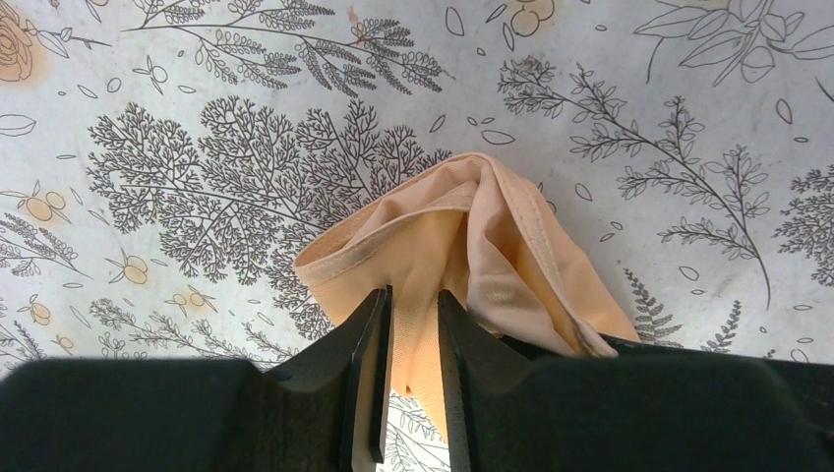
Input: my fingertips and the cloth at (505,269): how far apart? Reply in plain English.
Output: 0.043 m from the fingertips.
